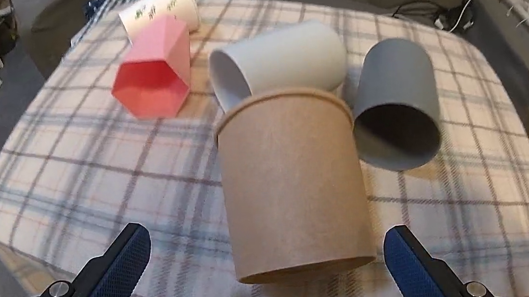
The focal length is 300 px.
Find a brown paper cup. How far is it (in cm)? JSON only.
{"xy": [294, 189], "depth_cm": 13.4}
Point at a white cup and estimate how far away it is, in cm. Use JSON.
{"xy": [302, 54], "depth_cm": 21.7}
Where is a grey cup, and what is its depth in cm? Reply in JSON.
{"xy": [396, 113], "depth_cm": 25.5}
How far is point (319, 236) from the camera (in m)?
0.124
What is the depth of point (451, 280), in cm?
6.8
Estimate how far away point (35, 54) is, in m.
0.616
